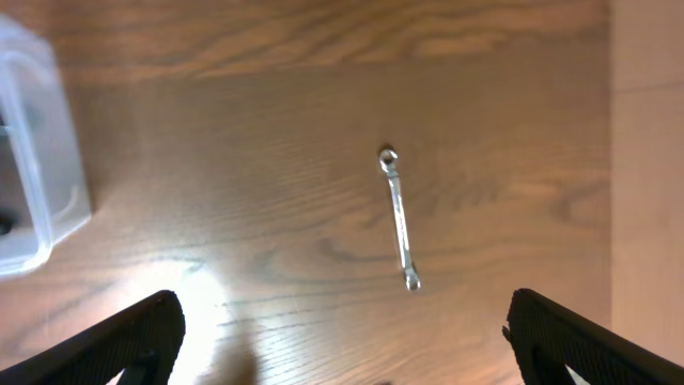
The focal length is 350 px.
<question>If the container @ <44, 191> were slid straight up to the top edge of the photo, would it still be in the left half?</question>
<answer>yes</answer>
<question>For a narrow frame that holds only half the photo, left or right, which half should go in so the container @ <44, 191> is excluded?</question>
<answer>right</answer>
